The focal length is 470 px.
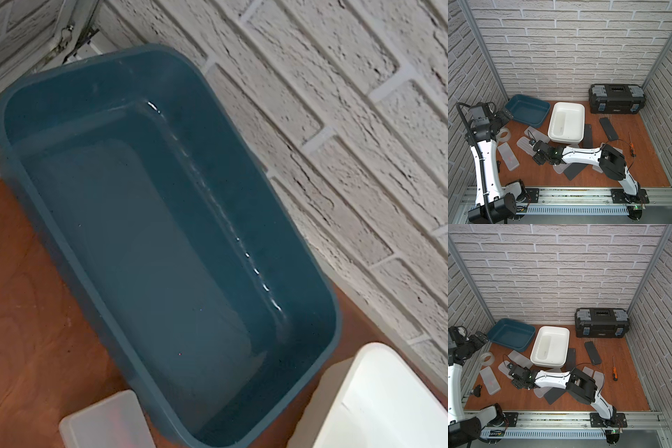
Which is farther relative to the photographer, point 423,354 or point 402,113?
point 423,354

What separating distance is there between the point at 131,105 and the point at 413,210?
348mm

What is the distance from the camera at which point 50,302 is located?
41.0cm

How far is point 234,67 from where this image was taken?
56.9 cm

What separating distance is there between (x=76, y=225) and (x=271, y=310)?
0.246 m

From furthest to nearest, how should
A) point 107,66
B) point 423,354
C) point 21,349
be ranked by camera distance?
point 423,354
point 107,66
point 21,349

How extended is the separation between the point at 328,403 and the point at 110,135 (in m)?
0.352

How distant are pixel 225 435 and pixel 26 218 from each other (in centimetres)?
26.3

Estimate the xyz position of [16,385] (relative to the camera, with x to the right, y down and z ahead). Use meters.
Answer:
(-0.176, 0.128, 0.365)

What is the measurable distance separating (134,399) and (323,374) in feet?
0.818

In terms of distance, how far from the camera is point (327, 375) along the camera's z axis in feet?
1.777

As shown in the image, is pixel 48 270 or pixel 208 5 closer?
pixel 48 270

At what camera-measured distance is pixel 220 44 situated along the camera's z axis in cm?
56.1

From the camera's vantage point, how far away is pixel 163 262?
1.632ft

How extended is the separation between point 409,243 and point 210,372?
1.004 ft

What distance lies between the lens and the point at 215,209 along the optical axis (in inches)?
22.28

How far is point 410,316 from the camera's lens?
27.13 inches

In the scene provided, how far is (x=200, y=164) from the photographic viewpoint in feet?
1.856

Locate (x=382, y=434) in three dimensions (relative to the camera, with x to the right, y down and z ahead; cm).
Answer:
(19.1, 24.4, 57.6)

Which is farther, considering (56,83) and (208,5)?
(208,5)

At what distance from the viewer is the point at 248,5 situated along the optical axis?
52.4cm

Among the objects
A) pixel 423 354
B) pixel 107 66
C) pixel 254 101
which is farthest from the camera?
pixel 423 354

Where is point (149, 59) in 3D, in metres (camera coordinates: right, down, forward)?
(-0.082, -0.158, 0.513)
